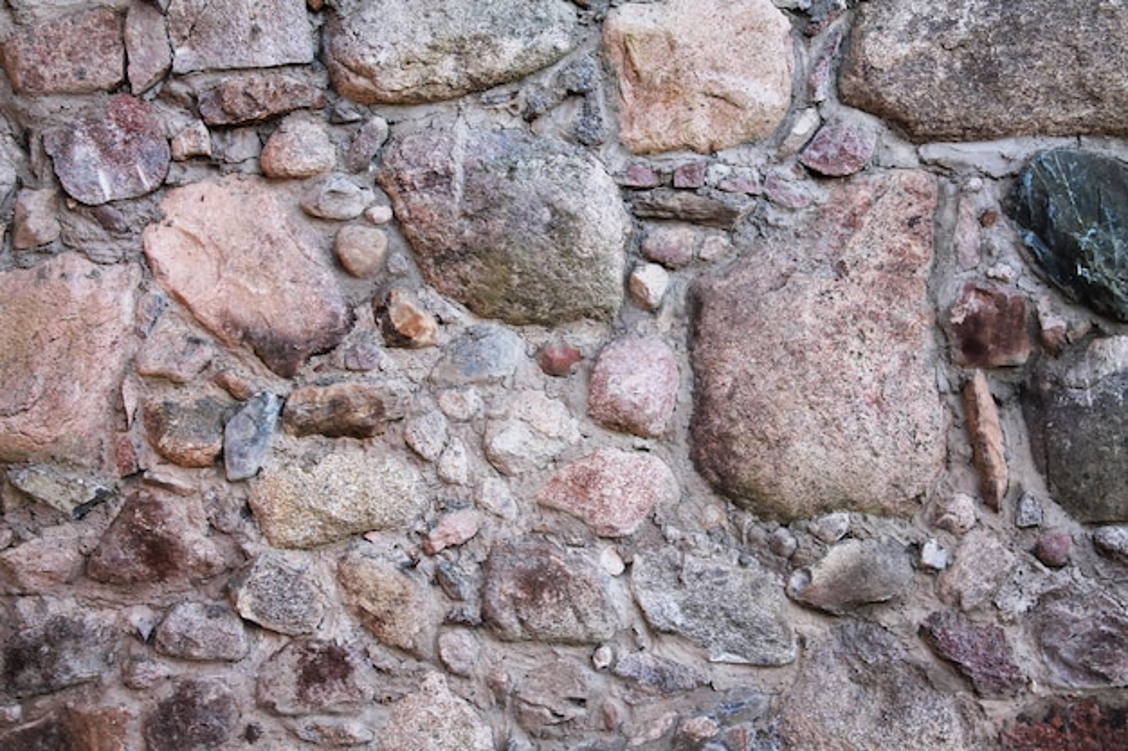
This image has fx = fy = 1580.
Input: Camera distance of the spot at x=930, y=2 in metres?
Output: 2.18 m
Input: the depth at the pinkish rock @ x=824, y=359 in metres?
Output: 2.17 m
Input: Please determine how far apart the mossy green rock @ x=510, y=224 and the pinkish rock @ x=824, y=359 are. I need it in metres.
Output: 0.47 m
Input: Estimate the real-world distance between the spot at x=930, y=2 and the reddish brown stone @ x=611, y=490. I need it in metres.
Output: 0.80 m
